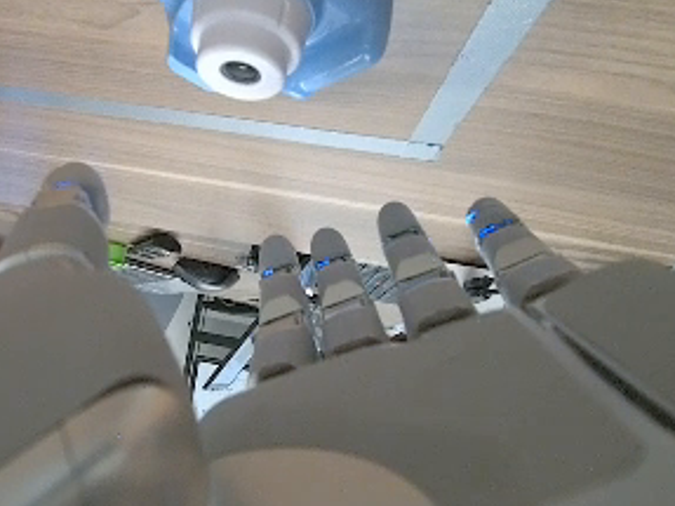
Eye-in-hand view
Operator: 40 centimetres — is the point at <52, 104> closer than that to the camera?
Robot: Yes
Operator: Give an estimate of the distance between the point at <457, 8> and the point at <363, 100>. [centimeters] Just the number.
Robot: 7.1
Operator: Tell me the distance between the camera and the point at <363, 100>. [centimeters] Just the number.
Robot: 25.6
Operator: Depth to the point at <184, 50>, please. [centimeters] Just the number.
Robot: 16.7
